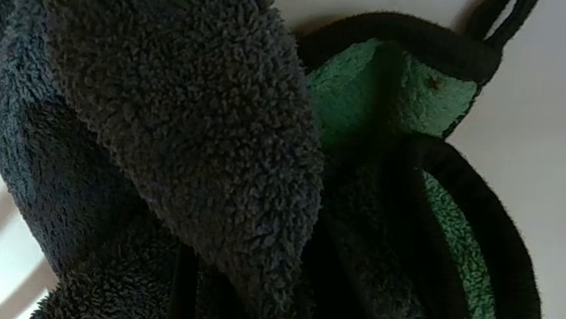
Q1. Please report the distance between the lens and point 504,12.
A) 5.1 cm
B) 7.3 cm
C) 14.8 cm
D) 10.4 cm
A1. C

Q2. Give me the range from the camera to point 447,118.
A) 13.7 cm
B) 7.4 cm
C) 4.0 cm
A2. A

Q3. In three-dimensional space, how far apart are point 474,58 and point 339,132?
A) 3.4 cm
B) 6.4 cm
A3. A

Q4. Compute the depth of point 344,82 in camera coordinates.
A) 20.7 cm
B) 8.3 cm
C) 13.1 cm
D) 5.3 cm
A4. C

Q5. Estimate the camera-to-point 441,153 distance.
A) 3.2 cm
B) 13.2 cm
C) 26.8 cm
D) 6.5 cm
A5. B

